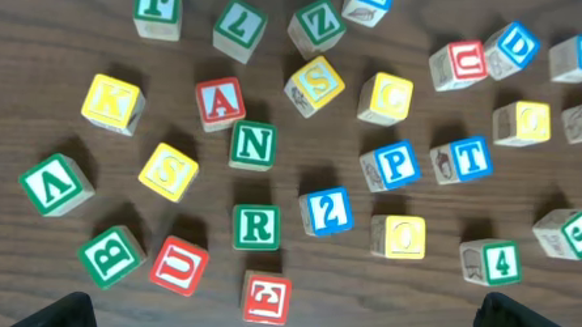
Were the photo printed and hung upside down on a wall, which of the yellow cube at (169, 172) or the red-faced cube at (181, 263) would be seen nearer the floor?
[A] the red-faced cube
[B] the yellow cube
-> [B]
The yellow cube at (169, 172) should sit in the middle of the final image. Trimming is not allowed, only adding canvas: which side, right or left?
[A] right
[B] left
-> [B]
